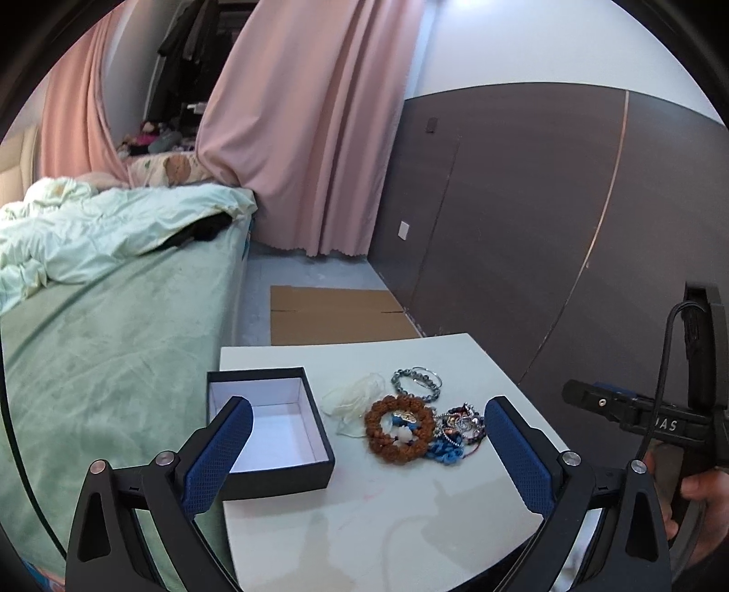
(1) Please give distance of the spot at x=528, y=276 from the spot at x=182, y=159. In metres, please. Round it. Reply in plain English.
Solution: My estimate is 1.8 m.
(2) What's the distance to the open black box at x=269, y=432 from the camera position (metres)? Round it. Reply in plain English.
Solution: 0.3 m, roughly.
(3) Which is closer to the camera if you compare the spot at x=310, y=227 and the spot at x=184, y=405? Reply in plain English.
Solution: The closer one is the spot at x=184, y=405.
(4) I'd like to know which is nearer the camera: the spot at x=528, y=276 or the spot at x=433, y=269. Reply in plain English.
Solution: The spot at x=528, y=276 is in front.
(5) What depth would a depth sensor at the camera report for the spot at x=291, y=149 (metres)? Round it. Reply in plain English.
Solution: It's about 1.3 m away.
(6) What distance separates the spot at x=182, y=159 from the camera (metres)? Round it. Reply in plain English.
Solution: It's 1.2 m away.
